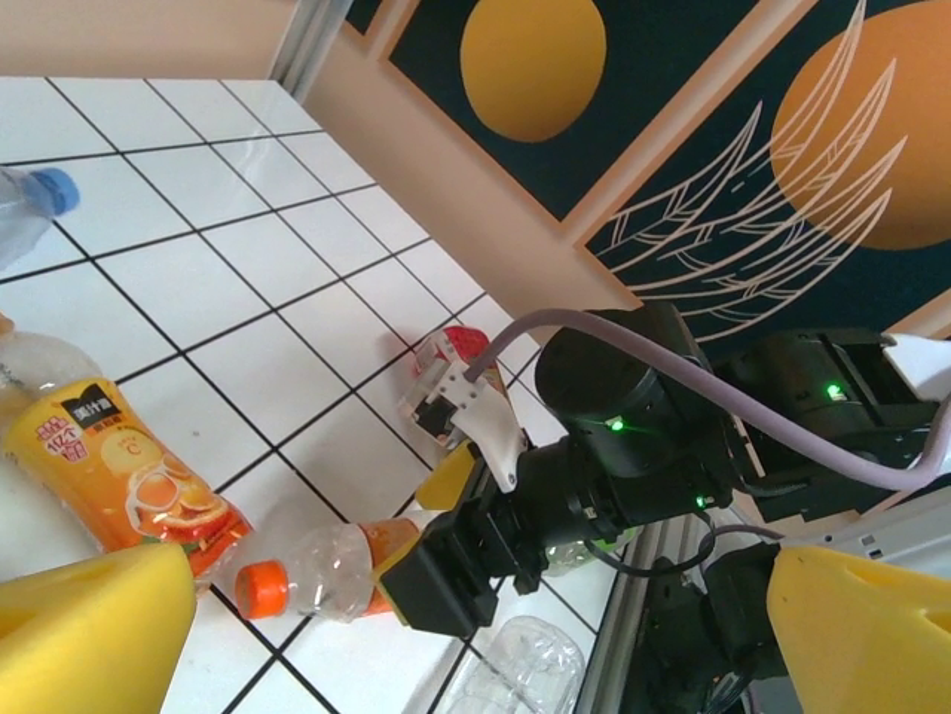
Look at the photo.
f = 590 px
- Is it true or false that the orange cap located at (262, 580) lies on the side of the orange-capped bottle located at (70, 430) opposite the right?
- false
- Going to the orange cap located at (262, 580) after the orange-capped bottle located at (70, 430), would the gripper head right or left?
- right
